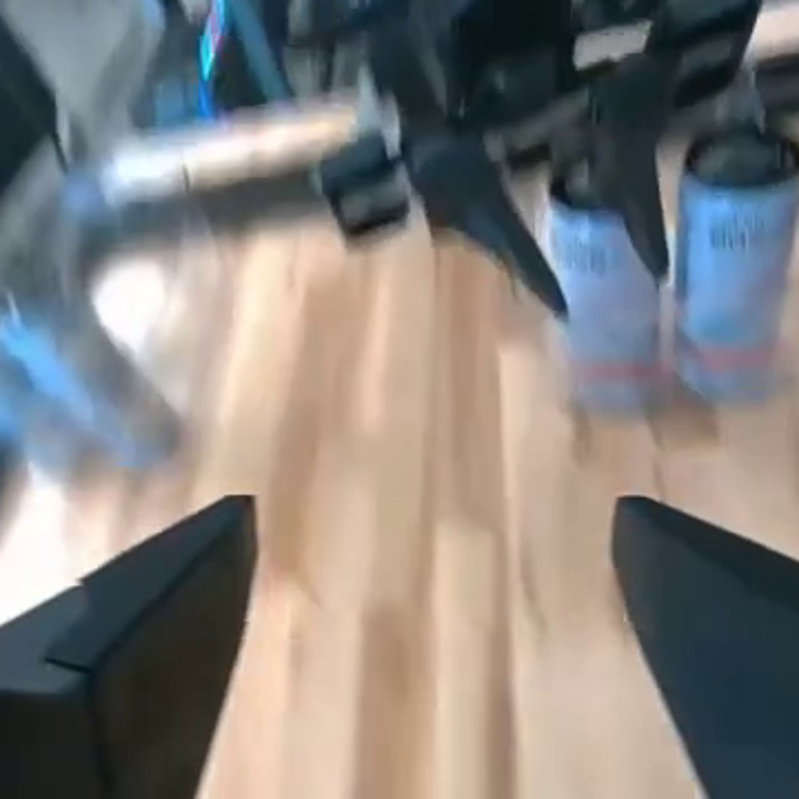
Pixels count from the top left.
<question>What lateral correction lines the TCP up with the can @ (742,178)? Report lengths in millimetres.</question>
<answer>right by 157</answer>
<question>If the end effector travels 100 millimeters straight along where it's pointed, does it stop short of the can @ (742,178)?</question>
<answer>Yes</answer>
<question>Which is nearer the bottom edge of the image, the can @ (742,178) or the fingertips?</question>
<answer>The fingertips</answer>
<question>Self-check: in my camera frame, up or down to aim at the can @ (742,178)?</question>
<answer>up</answer>
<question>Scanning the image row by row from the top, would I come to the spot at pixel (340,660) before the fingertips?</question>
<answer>No</answer>
